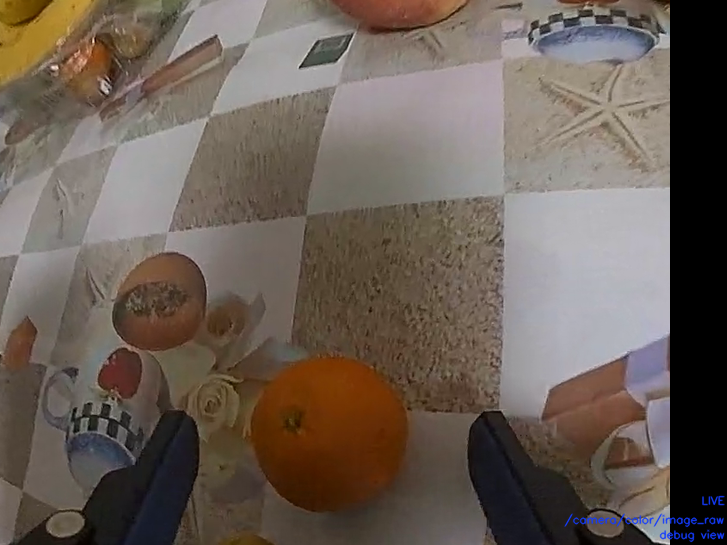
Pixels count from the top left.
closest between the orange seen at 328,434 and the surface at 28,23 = the orange seen at 328,434
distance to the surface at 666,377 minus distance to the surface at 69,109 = -225 millimeters
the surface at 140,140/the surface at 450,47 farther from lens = the surface at 140,140
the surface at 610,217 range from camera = 130 millimeters
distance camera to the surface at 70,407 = 201 millimeters
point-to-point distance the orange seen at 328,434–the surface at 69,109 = 329 millimeters
